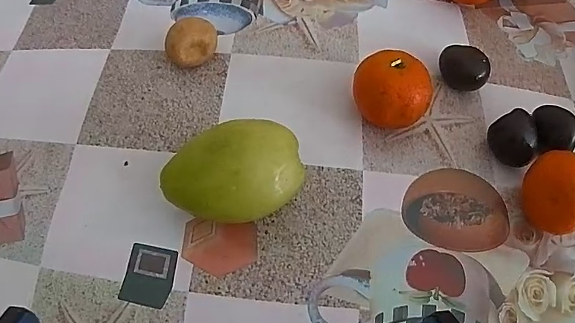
What's bigger in reality, the large green fruit at <239, 170> or the small brown fruit at <190, 41>?
Answer: the large green fruit
Is the small brown fruit at <190, 41> positioned on the right or on the left of the tangerine at <390, 84>, as seen in the image?
Answer: left
In this wrist-camera shot, is the tangerine at <390, 84> to the right or the left of the large green fruit at <239, 170>?
Answer: right
